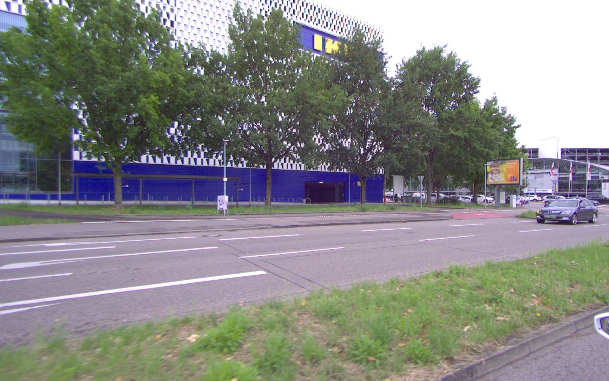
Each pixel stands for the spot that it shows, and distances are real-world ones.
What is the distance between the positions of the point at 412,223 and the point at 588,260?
10046mm

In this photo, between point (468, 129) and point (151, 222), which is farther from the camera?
point (468, 129)

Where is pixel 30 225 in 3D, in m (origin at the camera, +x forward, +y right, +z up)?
(12.42, -10.98, -1.27)

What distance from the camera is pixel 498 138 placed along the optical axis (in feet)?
128

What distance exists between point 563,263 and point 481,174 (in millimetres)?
43529

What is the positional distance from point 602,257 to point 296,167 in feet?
126

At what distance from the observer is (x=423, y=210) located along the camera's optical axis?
2658 cm

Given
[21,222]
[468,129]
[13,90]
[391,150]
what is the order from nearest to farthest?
[21,222] < [13,90] < [391,150] < [468,129]

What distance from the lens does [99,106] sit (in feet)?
59.6

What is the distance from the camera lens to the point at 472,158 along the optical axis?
125ft

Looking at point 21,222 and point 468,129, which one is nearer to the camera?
point 21,222

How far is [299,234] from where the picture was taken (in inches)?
441

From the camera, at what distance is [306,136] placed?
2491 cm

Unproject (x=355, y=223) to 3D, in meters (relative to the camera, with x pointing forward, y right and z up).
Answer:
(16.26, 2.53, -1.54)

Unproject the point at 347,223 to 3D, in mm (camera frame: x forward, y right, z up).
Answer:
(16343, 2127, -1526)

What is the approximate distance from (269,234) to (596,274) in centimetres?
845

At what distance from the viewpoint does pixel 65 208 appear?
19538 millimetres

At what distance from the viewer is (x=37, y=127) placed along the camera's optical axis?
18.0 m

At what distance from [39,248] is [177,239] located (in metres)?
3.41

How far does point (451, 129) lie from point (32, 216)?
123 ft

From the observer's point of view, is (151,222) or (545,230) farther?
(151,222)

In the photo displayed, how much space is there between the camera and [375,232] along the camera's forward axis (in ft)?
38.1

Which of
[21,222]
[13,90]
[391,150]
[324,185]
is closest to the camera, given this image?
[21,222]
